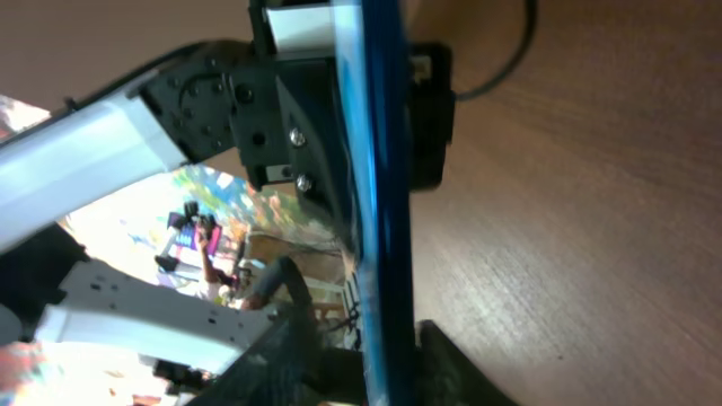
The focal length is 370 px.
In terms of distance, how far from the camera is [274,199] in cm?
256.3

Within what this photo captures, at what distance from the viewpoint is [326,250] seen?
254.7 cm

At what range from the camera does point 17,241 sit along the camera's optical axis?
266 mm

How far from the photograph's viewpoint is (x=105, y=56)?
710 mm

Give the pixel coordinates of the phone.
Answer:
[378, 169]

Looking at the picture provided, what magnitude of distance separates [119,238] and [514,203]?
279.7 cm

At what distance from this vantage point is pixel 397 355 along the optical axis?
0.082 metres

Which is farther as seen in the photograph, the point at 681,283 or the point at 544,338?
the point at 544,338

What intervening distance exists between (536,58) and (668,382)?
312 millimetres

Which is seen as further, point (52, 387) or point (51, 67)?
point (52, 387)

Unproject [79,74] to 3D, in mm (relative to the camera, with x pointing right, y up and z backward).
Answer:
(-548, 252, -714)

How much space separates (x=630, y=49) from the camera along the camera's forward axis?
0.289 m

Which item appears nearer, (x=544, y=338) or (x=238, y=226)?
(x=544, y=338)

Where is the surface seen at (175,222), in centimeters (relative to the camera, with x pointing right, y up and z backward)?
(-120.1, -13.2, -240.3)

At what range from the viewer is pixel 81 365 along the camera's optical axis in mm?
2829

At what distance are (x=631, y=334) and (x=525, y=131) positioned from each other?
0.209 metres

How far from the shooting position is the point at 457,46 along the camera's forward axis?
1.819 ft

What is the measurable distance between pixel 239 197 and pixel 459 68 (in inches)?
87.53
